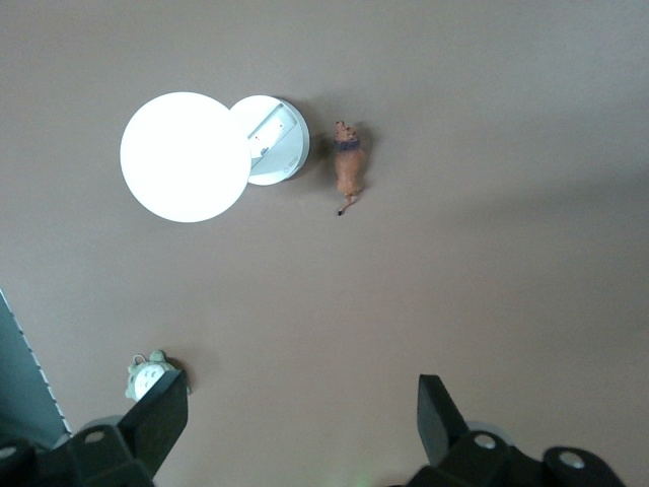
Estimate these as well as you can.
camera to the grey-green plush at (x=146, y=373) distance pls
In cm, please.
About 66.8cm.
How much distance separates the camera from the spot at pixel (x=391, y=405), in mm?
About 646mm.
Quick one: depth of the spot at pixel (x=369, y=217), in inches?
About 22.2in.
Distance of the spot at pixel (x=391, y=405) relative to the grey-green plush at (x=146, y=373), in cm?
About 41.8cm.
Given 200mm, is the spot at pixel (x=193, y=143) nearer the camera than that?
No.
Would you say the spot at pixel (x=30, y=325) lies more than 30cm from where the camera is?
Yes.
